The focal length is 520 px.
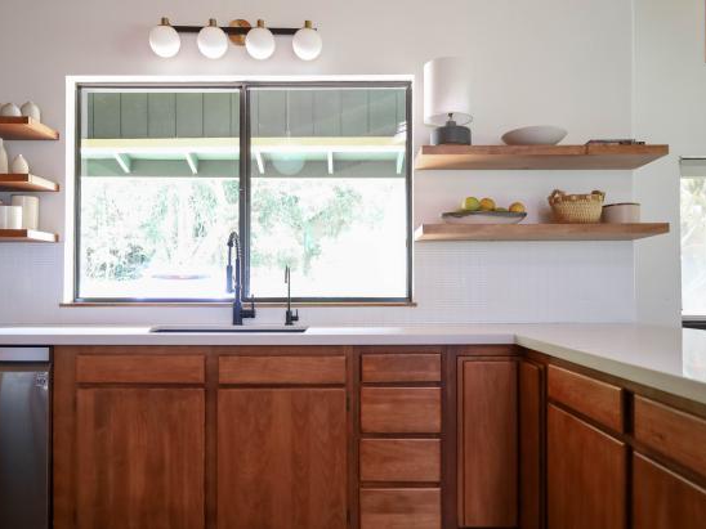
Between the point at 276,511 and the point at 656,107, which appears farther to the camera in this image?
the point at 656,107

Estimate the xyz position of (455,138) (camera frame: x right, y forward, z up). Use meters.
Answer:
(0.49, 2.51, 0.61)

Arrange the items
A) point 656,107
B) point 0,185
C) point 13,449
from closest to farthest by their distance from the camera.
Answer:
point 13,449, point 0,185, point 656,107

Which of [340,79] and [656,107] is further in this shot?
[656,107]

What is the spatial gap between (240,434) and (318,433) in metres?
0.32

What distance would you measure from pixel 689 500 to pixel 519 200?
6.11 feet

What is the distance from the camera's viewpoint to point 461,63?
254cm

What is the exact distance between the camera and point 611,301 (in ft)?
9.16

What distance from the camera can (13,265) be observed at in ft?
9.05

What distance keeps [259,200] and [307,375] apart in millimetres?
1152

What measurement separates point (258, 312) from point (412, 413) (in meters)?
1.04

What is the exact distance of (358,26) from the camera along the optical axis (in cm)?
279

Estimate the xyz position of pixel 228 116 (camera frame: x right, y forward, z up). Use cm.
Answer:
(-69, 290, 83)

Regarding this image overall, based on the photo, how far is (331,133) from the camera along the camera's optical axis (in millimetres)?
2911

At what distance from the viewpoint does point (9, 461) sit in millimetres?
2103

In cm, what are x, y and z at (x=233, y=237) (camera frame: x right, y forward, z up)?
(-60, 259, 14)

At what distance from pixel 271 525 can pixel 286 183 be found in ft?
5.59

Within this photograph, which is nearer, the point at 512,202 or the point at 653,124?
the point at 512,202

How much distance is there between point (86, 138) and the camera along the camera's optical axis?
2903mm

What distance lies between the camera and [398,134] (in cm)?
289

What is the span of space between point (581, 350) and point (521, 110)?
1601mm

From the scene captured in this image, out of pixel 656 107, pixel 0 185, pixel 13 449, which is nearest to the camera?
pixel 13 449

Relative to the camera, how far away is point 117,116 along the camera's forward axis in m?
2.91
